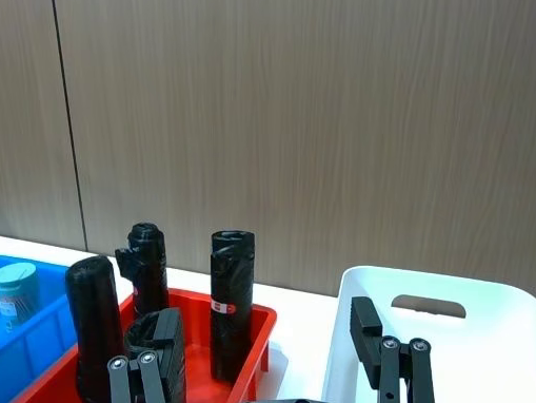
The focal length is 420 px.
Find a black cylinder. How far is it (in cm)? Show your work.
Location: (232, 257)
Opposite edges: (232, 231), (232, 381)
Apparent size = 381 − 231 = 150 px
Real size ≈ 16.2 cm
Distance = focal length × real size ÷ apparent size = 420 × 16.2 ÷ 150 = 45.4 cm
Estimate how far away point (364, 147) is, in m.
0.54
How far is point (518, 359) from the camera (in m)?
0.41
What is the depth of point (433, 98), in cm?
49.2
